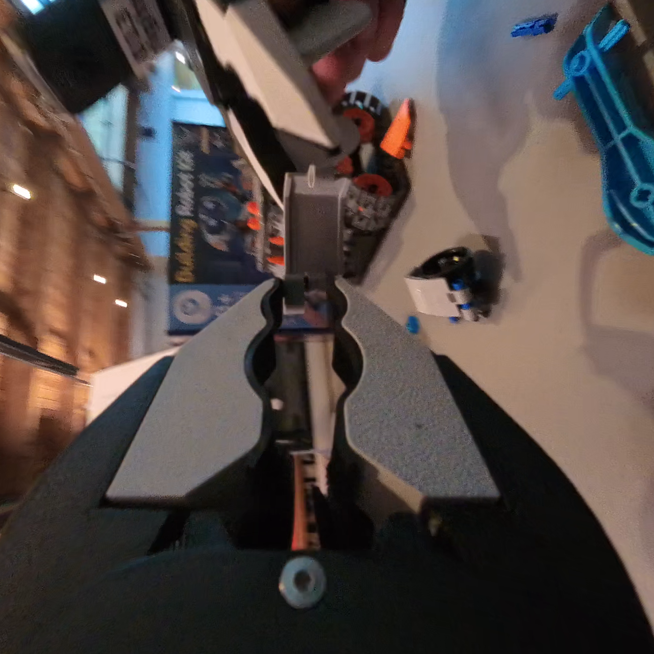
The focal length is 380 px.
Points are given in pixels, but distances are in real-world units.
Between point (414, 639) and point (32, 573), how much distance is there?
53mm

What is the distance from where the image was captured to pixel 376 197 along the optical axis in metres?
0.29

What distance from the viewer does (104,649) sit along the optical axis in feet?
0.14

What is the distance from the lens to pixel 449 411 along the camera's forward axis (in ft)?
0.26

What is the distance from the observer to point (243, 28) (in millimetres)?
129

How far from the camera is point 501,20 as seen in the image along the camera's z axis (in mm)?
197

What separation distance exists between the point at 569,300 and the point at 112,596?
0.592 feet

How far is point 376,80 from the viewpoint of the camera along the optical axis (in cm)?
35.7

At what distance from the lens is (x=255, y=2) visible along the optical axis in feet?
0.43

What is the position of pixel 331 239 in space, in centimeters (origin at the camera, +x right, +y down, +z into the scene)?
(0.1, -3.5, 14.8)

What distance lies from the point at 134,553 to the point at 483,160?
233 millimetres

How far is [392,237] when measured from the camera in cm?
33.6

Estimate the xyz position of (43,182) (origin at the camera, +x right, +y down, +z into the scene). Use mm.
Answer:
(-3741, -1906, 4731)

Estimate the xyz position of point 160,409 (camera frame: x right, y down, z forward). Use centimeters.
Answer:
(-3.5, 1.7, 7.8)

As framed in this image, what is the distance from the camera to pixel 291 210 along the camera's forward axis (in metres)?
0.14

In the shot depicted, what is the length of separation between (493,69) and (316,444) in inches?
24.42
